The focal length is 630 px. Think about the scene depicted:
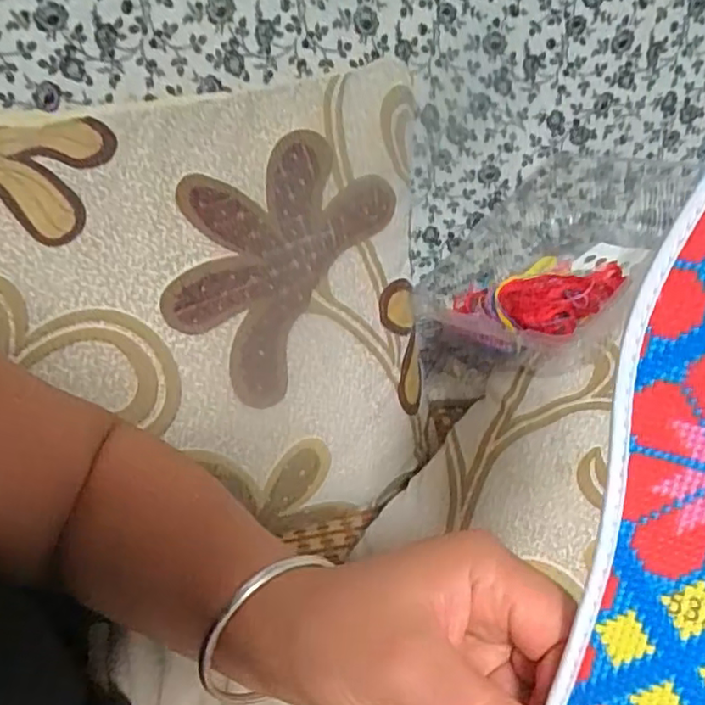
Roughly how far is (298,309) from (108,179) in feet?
0.47

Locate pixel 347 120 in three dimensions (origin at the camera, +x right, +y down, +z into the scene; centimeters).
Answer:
(0.0, -15.5, 46.7)

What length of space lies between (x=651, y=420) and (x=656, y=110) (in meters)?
0.54

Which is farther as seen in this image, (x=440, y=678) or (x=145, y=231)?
(x=145, y=231)

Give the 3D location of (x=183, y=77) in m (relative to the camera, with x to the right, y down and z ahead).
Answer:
(-0.121, -0.197, 0.521)

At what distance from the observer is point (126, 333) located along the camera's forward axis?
418 millimetres

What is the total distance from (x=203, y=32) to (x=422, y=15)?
16.9 cm

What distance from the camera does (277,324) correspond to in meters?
0.44

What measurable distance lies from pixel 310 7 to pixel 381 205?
0.566 feet

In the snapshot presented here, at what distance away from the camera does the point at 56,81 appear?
510 millimetres

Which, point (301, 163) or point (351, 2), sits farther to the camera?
point (351, 2)

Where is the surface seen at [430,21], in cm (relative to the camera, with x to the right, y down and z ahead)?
(6.6, -25.8, 54.8)

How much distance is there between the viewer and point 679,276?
7.15 inches

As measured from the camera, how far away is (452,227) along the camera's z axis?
0.62 m

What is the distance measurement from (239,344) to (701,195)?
307mm

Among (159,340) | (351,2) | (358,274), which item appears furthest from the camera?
(351,2)

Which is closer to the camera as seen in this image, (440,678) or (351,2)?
(440,678)

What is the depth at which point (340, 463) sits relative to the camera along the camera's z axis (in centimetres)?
48.1

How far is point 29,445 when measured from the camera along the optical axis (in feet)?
0.97

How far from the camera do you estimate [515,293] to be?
498 mm

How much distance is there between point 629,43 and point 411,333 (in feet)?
1.10

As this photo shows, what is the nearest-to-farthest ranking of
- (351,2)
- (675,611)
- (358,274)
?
(675,611)
(358,274)
(351,2)

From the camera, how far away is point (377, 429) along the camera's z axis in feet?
1.62
